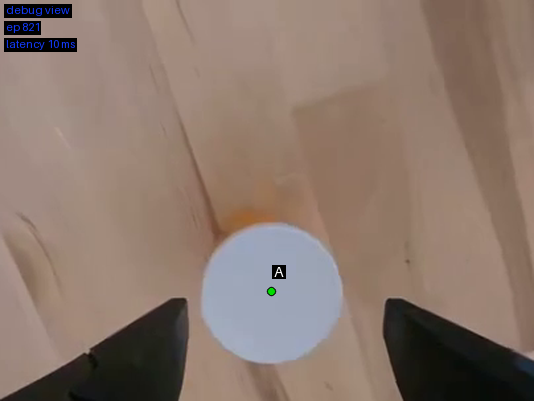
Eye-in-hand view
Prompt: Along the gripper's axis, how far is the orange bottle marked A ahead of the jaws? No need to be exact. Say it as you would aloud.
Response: Three centimetres

